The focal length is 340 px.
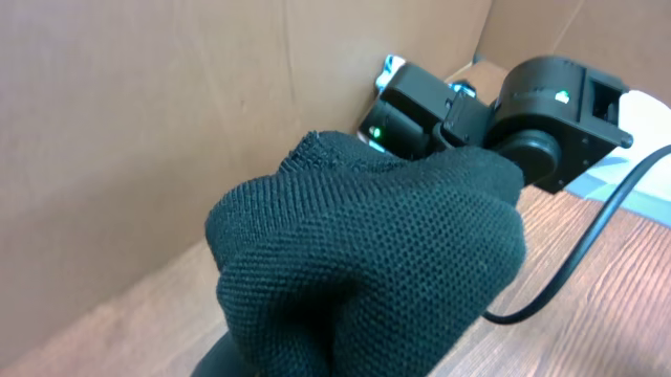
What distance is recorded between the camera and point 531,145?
205 mm

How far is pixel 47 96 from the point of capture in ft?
1.102

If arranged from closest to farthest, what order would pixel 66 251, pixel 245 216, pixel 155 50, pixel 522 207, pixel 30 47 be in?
pixel 245 216 → pixel 30 47 → pixel 155 50 → pixel 66 251 → pixel 522 207

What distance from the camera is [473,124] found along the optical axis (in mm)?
262

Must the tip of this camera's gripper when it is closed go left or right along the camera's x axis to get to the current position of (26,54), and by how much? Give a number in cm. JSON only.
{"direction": "left", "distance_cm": 27.9}

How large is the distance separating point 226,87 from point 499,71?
0.836 metres

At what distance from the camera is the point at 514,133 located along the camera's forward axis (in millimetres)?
218

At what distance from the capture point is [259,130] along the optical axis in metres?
0.581

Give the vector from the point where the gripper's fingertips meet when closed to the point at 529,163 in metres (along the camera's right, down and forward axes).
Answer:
(0.124, -0.050, 0.120)

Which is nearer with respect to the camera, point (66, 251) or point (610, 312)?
point (66, 251)

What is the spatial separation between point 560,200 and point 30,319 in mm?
963

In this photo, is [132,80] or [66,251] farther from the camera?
[66,251]

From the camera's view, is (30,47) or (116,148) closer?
(30,47)

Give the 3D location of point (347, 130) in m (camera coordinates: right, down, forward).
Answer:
(0.025, -0.135, 0.779)

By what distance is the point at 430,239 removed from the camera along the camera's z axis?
6.5 cm

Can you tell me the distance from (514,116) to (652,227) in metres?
0.701

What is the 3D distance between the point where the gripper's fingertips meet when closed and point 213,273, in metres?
0.581

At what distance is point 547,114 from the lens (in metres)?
0.201

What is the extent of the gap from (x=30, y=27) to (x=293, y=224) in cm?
37.1

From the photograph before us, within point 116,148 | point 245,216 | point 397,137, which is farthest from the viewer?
point 116,148

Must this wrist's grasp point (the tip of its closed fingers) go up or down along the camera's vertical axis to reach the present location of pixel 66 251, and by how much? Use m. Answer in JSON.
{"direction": "down", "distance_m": 0.053}

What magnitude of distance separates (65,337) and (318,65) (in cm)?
61.5

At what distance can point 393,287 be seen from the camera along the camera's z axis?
0.062m

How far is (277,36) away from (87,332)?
1.853 ft

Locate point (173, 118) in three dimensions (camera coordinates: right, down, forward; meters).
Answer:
(-0.217, -0.094, 0.450)

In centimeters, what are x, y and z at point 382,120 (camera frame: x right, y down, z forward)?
(3.7, -5.5, 27.5)

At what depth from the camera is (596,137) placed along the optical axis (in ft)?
0.642
